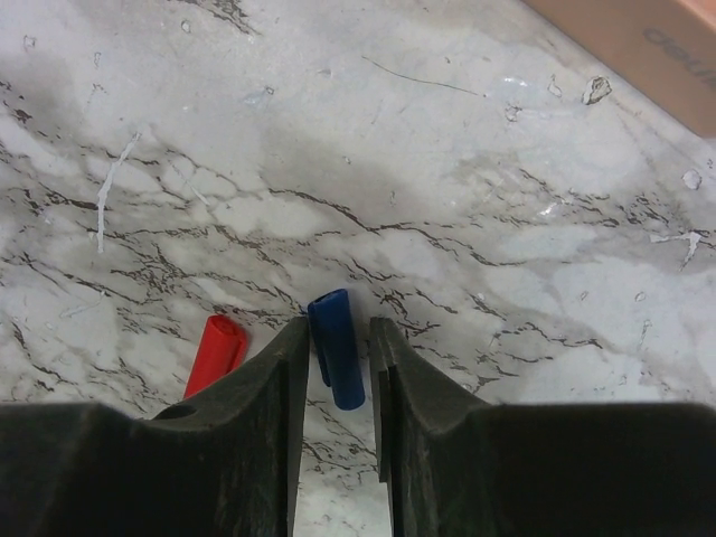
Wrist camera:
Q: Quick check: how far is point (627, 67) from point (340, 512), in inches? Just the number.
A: 7.1
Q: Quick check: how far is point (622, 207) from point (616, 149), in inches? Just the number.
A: 0.7
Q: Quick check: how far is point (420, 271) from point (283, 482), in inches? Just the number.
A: 3.1
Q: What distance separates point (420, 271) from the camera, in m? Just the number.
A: 0.146
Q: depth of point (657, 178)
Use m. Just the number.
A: 0.134
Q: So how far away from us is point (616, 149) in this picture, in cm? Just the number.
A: 13.2
